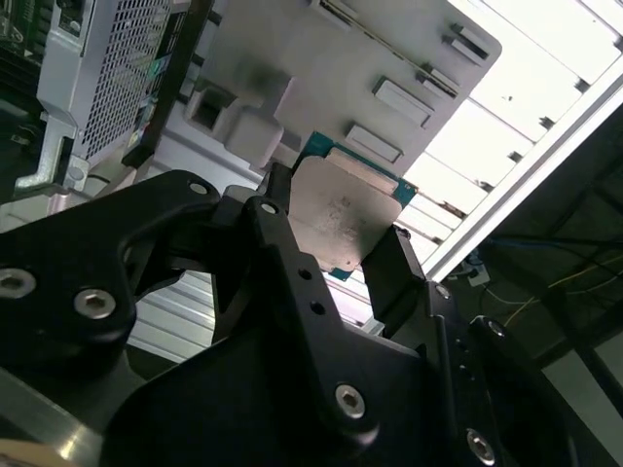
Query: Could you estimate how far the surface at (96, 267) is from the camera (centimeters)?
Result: About 6.7 cm.
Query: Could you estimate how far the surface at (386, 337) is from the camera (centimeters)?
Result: About 12.3 cm.
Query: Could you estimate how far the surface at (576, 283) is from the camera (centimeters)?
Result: About 147.2 cm.
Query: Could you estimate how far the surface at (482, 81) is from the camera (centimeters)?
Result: About 34.6 cm.
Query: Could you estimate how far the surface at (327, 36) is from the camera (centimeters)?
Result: About 32.6 cm.
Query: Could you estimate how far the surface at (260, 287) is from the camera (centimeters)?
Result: About 8.8 cm.
